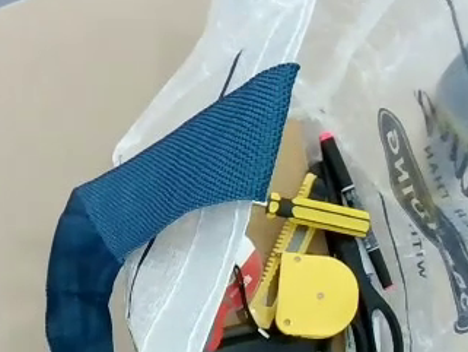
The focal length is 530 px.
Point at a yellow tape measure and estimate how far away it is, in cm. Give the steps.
Location: (317, 295)
Opposite edges: (312, 337), (321, 256)
Size in pixels = sqrt((321 - 312)^2 + (337 - 256)^2) = 81 px
Real size: about 5.5 cm
Depth = focal length * real size / size in pixels = 530 * 5.5 / 81 = 36.0 cm
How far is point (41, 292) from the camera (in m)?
0.414
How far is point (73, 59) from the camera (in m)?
0.425
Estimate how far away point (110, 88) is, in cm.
42.4
